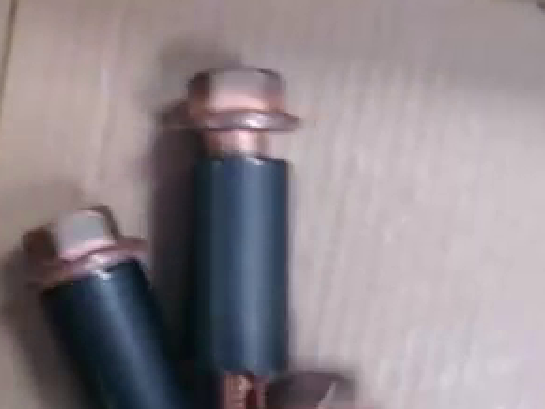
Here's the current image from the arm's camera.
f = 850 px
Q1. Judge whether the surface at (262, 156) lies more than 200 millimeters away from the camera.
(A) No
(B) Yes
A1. A

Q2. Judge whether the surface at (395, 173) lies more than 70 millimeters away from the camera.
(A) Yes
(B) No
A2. A

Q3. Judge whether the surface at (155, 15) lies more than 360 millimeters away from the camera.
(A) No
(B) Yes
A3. A

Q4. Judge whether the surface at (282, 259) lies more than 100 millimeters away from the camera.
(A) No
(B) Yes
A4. B

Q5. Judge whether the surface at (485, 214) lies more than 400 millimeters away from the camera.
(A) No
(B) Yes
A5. A

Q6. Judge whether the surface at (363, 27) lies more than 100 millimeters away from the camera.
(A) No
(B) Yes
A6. B

